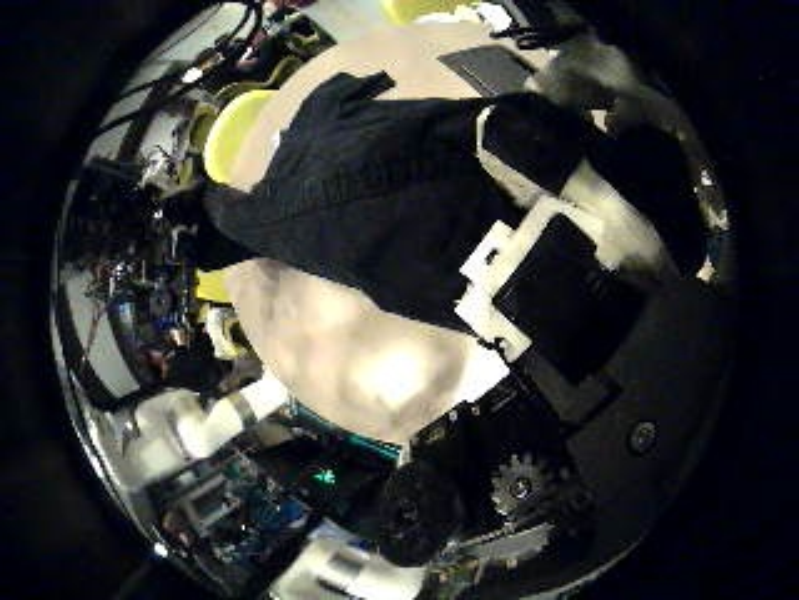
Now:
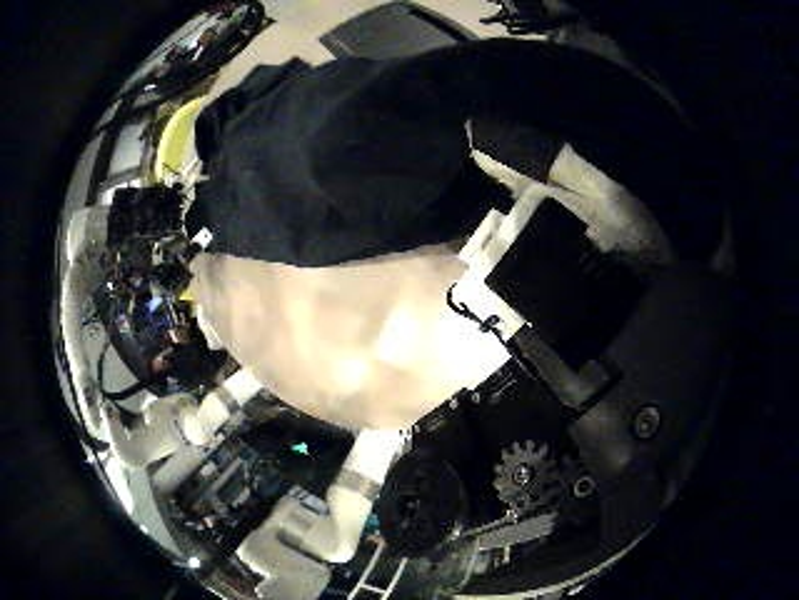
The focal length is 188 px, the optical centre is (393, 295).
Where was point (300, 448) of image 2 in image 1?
[327, 478]
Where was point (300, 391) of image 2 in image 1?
[359, 403]
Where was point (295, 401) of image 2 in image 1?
[343, 417]
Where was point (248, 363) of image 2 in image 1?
[283, 369]
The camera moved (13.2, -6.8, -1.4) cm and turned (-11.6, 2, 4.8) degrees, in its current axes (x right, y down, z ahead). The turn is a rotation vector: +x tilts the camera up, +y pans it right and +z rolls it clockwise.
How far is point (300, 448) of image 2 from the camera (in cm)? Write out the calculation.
In image 1: (327, 478)
Lens distortion: too large to triangulate
Depth ≈ 42.5 cm
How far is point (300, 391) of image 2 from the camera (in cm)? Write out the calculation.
In image 1: (359, 403)
Lens distortion: too large to triangulate
Depth ≈ 33.2 cm
